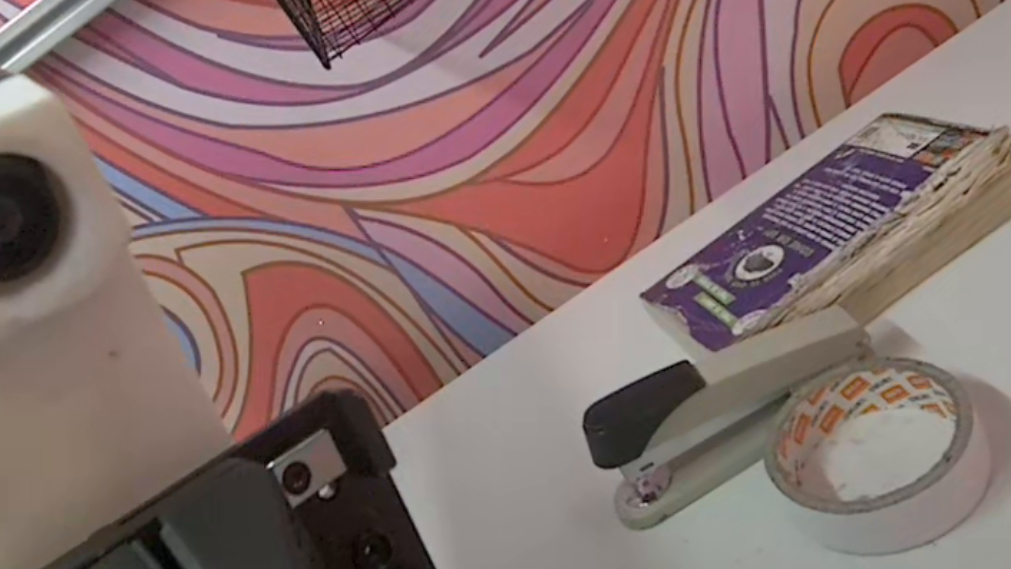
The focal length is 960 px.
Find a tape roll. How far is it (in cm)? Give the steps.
Location: (879, 442)
Edges: (837, 368), (920, 543)
Size in the image = √((920 - 837)² + (543 - 368)²) = 194 px
True size ≈ 9.1 cm
Distance from the camera = focal length · true size / size in the image = 960 · 9.1 / 194 = 45.0 cm
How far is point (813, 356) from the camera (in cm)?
47.7
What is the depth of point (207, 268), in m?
0.746
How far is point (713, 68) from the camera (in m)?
0.736
